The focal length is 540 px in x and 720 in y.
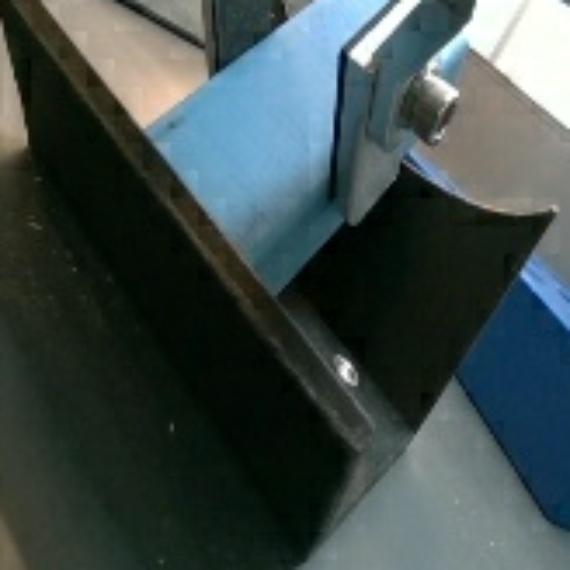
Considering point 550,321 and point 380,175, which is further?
point 550,321

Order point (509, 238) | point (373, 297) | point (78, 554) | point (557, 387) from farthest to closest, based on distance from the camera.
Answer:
point (557, 387), point (373, 297), point (509, 238), point (78, 554)

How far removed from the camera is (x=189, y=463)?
0.383 feet

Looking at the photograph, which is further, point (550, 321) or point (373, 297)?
point (550, 321)

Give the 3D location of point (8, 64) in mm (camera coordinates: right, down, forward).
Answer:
(-100, -60, 189)

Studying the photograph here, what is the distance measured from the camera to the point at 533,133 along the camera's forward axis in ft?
1.858

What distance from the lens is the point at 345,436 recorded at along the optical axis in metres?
0.085

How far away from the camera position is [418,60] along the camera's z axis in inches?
4.09

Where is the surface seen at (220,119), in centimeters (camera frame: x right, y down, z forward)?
(-1.6, -3.1, 13.2)

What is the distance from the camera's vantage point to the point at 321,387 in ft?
0.288

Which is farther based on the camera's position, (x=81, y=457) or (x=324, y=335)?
(x=324, y=335)

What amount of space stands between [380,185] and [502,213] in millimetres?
54

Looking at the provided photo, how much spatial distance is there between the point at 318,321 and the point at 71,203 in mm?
88

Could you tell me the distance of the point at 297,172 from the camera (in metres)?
0.128

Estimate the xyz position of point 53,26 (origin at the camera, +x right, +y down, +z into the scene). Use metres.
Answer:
(-0.053, -0.044, 0.118)

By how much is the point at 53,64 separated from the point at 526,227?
5.26 inches

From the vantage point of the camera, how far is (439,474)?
0.635 feet

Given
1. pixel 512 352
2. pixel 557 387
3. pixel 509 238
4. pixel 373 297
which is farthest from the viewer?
pixel 512 352

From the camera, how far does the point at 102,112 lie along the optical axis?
0.108 meters

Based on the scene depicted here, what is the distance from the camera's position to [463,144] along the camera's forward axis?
588 millimetres

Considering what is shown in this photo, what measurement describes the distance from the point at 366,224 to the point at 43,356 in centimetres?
11.1

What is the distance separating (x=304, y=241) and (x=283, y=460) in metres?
0.045

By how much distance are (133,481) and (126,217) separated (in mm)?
42
